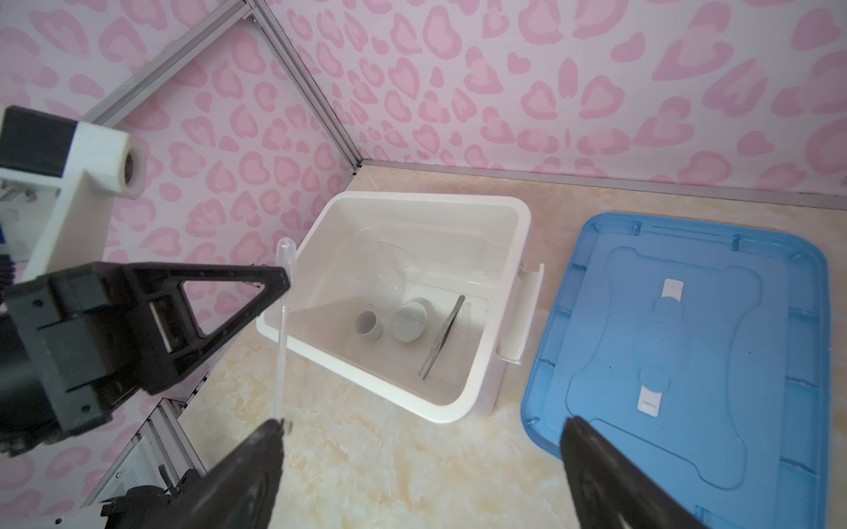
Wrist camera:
Question: If this image is rotated 90 degrees counterclockwise, would the white handle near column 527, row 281 end up below or above the gripper?
Answer: above

Question: Which direction, right or left, do you sweep the white handle to get it farther from the gripper, as the camera sees it?
Answer: right

Question: To drop the blue lid out of the shot soonest, which way should the camera pan, right or left?
Answer: left

